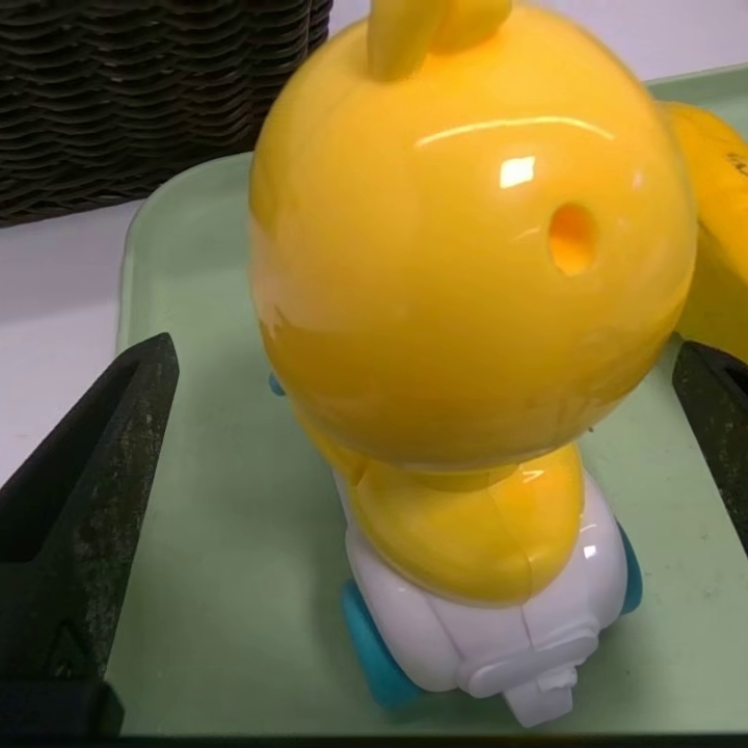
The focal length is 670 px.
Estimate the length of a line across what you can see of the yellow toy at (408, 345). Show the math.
Actual size ≈ 4.4 cm
Opposite edges: (260, 323), (638, 381)
Apparent size = √((638 − 260)² + (381 − 323)²) = 382 px
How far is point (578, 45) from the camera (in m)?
0.065
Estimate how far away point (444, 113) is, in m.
0.061
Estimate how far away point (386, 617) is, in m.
0.115
